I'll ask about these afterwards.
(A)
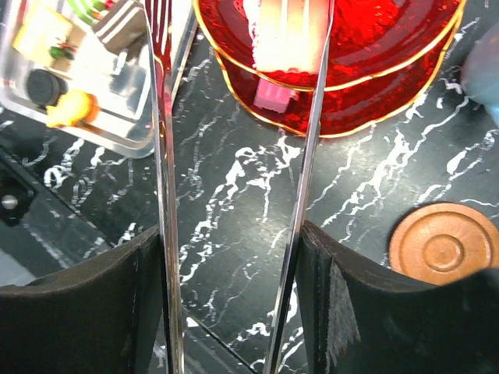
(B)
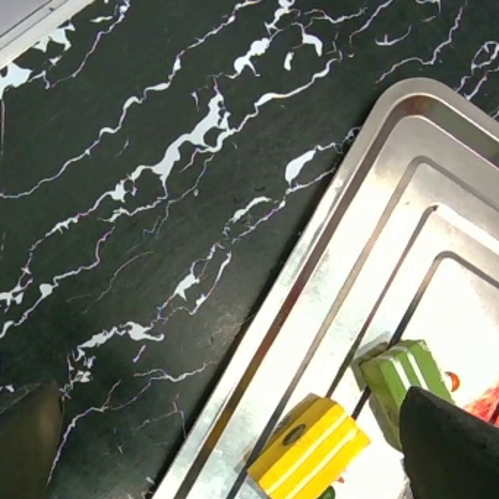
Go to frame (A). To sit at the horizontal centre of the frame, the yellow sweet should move right.
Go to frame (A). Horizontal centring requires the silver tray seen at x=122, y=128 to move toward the right.
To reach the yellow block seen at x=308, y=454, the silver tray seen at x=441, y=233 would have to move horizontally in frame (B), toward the left.
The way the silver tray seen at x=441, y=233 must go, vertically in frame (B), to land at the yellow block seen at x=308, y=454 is down.
